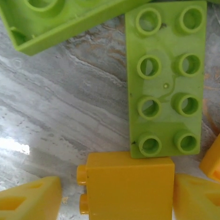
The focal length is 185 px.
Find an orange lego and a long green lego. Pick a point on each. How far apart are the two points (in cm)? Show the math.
Orange lego: at (125, 186), depth: about 7.9 cm
Long green lego: at (166, 80), depth: about 7.5 cm
Offset across the image: about 4.8 cm
Depth offset = 7.9 - 7.5 = 0.4 cm
Distance = sqrt(offset across the image^2 + depth offset^2) = sqrt(4.8^2 + 0.4^2) = 4.8 cm
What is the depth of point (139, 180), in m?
0.078
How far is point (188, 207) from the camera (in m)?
0.072
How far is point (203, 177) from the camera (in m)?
0.097
